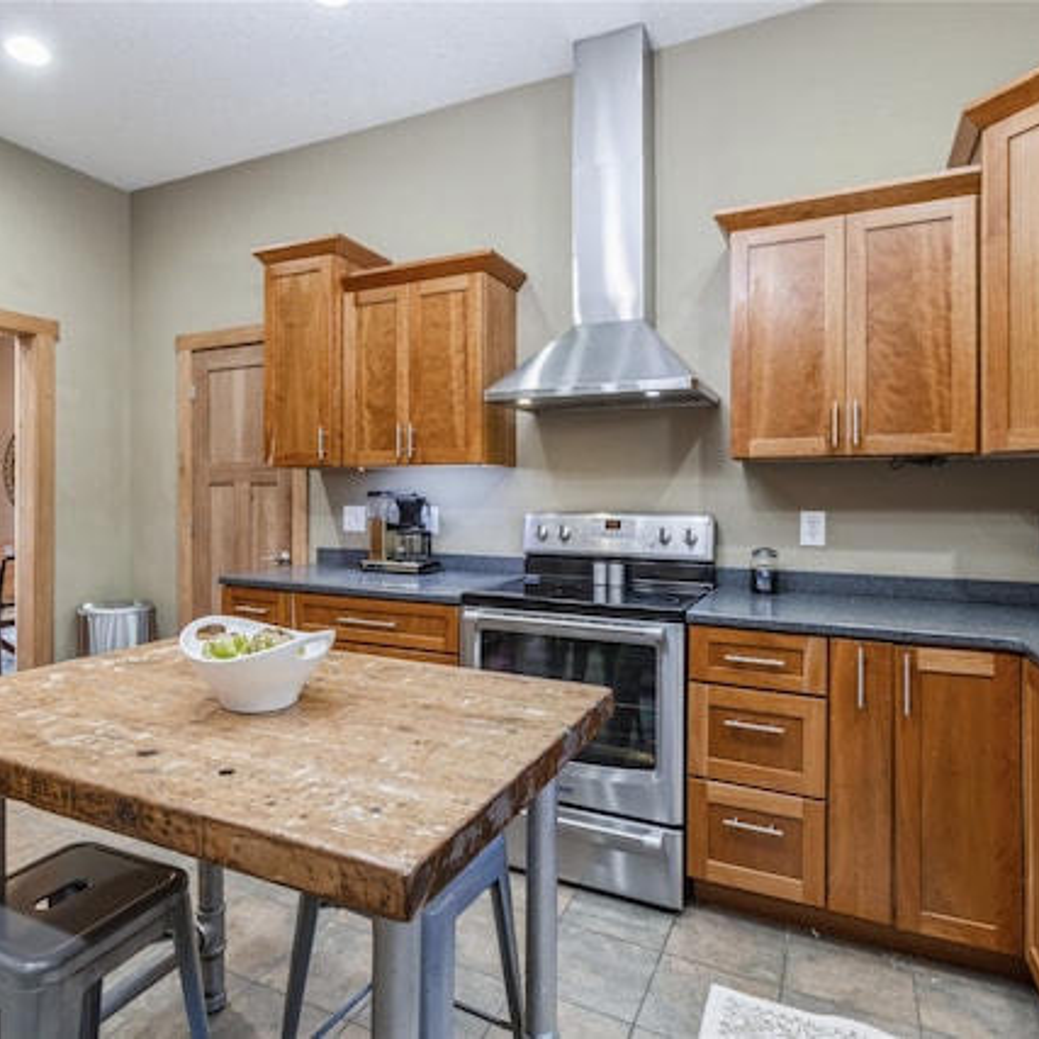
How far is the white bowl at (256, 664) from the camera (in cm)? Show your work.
Endpoints: (180, 632), (328, 654)
Real span ≈ 25.9 cm
Span in pixels = sqrt((328 - 180)^2 + (654 - 632)^2) = 150 px
Focal length ≈ 750 px
Distance from the camera = focal length * real span / span in pixels = 750 * 25.9 / 150 = 129.5 cm
